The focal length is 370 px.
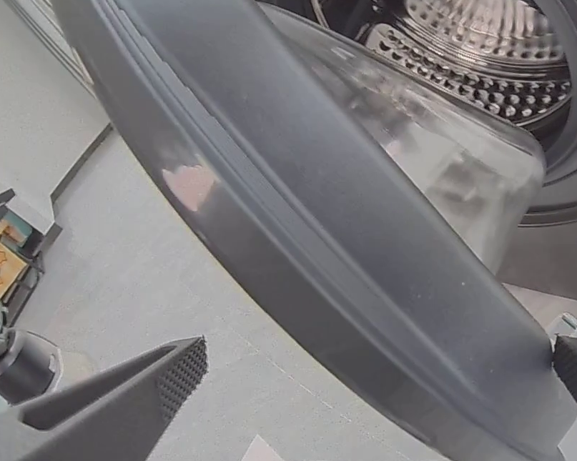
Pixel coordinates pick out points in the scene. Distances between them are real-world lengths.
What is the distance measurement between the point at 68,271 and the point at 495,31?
2.399 metres

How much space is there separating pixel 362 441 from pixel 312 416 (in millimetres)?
117

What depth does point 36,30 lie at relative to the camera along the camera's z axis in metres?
2.559

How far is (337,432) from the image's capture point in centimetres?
64.9

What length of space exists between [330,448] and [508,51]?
726mm

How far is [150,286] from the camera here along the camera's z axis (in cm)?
137.3

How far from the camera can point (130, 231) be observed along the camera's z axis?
1.802 metres

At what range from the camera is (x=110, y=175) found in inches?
103.54

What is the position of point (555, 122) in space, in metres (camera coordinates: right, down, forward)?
(0.249, -0.095, 0.278)

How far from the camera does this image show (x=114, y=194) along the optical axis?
2.323 m

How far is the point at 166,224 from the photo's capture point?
1565 mm

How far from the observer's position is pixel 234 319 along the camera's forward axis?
3.232 feet

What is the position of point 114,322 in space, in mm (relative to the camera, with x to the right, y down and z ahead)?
(-665, 362, 1408)

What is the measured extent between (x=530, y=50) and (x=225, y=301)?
93.3 cm

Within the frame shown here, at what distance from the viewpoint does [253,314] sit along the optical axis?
3.131ft

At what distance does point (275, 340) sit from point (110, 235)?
1.443 m

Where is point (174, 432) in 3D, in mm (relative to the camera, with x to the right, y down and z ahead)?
(-297, 510, 910)
